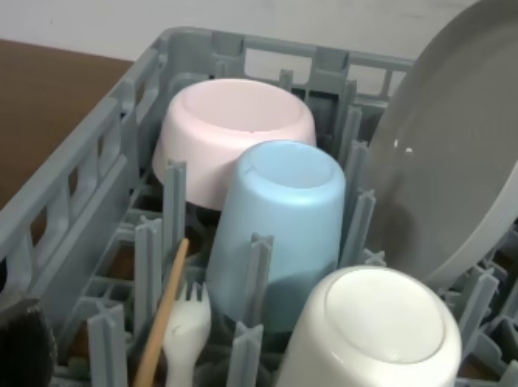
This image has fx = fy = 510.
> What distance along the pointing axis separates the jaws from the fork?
Close to 112 millimetres.
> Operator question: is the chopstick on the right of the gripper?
Nope
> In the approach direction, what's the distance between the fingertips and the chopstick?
Estimated 97 millimetres.
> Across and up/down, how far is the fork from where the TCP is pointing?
Adjust 51 millimetres left and 116 millimetres down.
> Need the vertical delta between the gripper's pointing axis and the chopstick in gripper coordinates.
Estimate: 112 millimetres down.
